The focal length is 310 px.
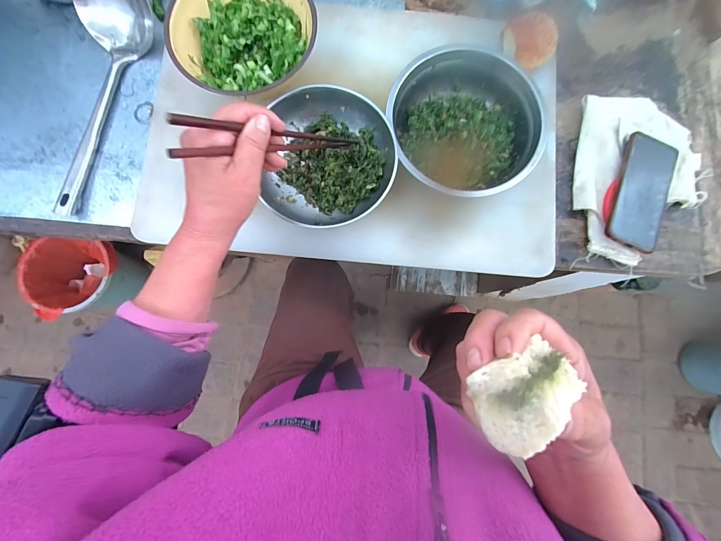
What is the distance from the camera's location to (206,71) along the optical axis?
1.400 feet

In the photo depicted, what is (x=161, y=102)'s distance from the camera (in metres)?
0.47

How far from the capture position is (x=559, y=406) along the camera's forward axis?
0.499ft

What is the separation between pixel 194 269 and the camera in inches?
10.37

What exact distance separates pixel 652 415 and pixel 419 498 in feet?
4.64

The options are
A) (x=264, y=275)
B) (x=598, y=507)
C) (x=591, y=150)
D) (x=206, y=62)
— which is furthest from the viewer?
(x=264, y=275)

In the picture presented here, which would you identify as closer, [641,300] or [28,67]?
[28,67]

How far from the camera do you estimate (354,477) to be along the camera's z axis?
8.05 inches

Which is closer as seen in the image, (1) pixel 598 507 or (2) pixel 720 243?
(1) pixel 598 507

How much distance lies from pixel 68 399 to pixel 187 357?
0.266 ft

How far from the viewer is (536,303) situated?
115.1 centimetres

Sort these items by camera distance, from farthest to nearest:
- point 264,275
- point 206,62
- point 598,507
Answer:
point 264,275 > point 206,62 > point 598,507

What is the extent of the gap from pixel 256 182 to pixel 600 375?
1386 millimetres

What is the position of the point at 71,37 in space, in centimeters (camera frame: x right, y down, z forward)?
(-44.3, -35.7, 47.9)

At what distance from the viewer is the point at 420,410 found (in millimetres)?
260

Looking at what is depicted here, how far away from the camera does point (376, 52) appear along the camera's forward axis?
1.606 ft

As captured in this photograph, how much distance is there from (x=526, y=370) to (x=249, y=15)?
0.53 metres

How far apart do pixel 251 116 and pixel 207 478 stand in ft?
0.85

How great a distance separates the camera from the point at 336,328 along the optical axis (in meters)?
0.57

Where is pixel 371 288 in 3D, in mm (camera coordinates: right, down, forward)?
(41, 64, 1132)

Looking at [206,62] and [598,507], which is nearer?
[598,507]

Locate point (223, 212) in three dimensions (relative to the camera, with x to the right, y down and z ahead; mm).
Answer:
(-114, -48, 258)

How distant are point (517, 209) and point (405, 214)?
0.17 m
